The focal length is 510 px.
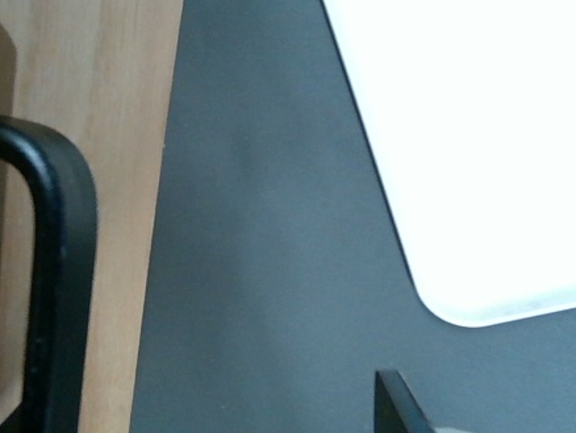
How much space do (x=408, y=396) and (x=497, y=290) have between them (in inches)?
9.76

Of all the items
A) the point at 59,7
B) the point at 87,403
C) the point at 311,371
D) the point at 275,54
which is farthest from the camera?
the point at 311,371

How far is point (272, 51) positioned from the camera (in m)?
0.357

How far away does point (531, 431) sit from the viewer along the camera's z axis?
0.360 m

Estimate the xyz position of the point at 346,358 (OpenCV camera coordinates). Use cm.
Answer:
(4.3, 10.6, 38.3)

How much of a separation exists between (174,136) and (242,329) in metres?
0.160

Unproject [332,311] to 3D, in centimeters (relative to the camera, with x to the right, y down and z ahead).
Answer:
(3.2, 7.0, 37.9)

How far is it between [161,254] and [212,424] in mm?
148

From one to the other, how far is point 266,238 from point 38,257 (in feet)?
0.960

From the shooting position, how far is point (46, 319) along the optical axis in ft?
0.298

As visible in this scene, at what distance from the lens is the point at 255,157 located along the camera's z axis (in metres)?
0.373

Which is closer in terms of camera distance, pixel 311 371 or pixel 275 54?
pixel 275 54

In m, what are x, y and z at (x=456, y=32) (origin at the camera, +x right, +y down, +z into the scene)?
(0.107, -0.117, 0.326)

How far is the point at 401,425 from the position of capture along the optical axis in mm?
112

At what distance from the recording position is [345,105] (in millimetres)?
352

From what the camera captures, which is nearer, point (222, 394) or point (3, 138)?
point (3, 138)

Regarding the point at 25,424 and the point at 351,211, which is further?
the point at 351,211

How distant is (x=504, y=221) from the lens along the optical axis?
13.36 inches

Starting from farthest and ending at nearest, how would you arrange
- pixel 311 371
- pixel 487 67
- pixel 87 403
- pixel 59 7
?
pixel 311 371 → pixel 487 67 → pixel 87 403 → pixel 59 7

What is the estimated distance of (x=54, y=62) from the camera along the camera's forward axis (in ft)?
0.448

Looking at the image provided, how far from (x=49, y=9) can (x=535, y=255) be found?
0.316m

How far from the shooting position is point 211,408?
0.417 m

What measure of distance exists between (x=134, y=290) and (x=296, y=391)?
0.229 m
